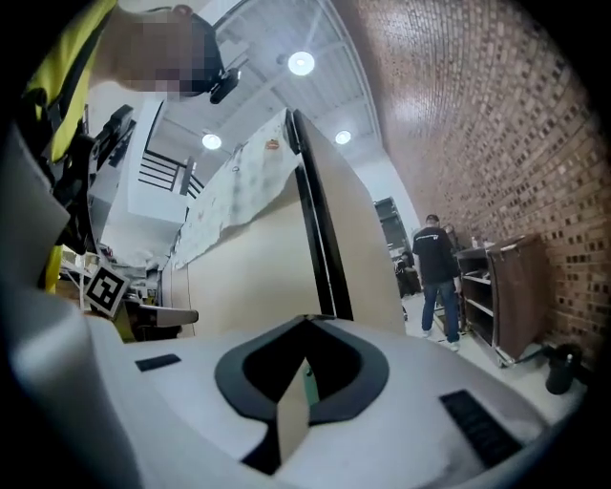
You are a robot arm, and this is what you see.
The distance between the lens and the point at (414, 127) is 175.1 centimetres.
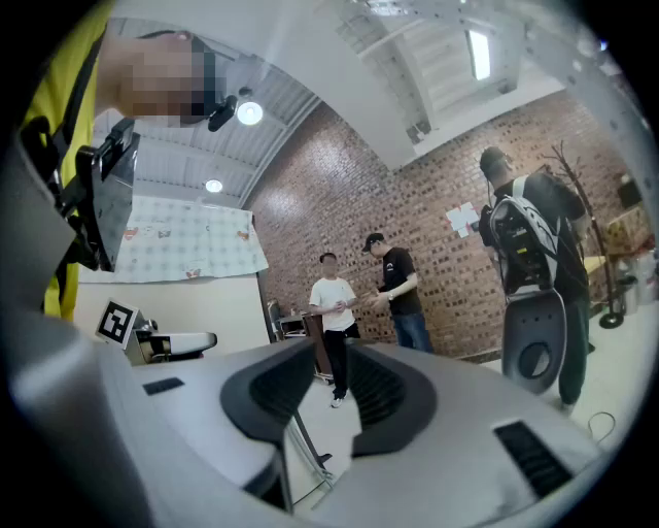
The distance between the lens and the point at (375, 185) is 187.9 centimetres.
